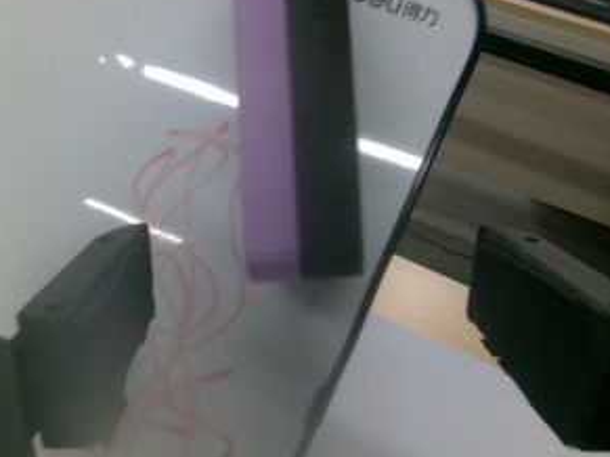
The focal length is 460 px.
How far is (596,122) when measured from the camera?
1265 mm

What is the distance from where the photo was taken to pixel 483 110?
1311mm

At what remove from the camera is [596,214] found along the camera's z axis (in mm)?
1426

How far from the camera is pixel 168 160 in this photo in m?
0.159

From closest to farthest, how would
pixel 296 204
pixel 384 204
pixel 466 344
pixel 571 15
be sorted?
pixel 296 204 → pixel 384 204 → pixel 466 344 → pixel 571 15

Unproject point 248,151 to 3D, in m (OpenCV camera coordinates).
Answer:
(-0.014, -0.018, 0.107)

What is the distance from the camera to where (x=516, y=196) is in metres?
1.593

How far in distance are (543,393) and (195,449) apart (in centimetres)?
11.8

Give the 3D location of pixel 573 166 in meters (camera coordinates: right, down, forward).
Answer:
(0.762, -0.177, 1.354)

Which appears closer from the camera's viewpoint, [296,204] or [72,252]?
[296,204]

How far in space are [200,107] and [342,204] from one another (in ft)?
0.260

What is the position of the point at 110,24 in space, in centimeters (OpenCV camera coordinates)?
(-7.3, -7.7, 16.4)

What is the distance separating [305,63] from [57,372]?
0.267ft

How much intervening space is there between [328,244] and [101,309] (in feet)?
0.175

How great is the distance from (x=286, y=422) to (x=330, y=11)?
0.125 m

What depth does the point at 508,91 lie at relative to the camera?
1.265 metres

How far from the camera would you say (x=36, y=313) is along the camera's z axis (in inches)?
2.49

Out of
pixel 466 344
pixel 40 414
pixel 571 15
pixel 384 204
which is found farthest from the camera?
pixel 571 15

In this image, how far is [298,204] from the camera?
0.347 ft

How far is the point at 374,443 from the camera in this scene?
0.288 m

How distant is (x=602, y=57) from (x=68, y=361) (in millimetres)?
1360

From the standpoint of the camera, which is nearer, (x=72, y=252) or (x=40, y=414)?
(x=40, y=414)

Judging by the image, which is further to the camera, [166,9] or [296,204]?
[166,9]
